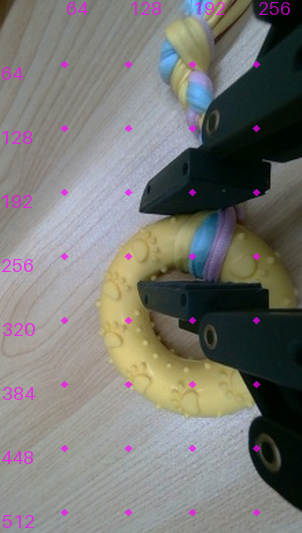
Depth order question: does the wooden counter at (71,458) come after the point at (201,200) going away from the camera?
yep
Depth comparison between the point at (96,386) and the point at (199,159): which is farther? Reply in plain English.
The point at (96,386) is further.
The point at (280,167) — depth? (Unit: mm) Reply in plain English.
About 103 mm from the camera.
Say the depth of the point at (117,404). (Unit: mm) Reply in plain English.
Somewhere near 132 mm.
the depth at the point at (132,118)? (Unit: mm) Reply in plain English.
Maybe 122 mm.
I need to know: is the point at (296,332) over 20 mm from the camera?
yep
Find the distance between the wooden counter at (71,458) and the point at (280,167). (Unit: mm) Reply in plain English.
Somewhere around 157 mm.
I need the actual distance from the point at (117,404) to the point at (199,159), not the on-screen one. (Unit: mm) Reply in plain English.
About 109 mm.
